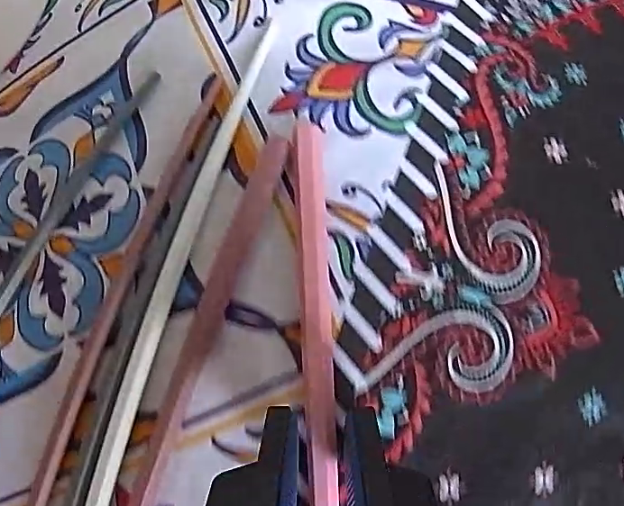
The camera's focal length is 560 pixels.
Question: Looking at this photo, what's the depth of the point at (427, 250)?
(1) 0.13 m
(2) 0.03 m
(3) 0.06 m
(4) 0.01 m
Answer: 1

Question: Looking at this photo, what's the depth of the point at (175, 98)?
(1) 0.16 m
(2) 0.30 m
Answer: 1

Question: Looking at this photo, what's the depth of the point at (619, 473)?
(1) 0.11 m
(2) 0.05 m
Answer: 1

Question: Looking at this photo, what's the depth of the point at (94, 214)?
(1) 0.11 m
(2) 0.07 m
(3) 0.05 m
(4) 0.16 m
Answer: 4

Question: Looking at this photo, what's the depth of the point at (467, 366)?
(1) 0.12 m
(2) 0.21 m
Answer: 1

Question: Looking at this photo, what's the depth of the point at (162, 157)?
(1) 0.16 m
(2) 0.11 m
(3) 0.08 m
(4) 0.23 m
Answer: 1

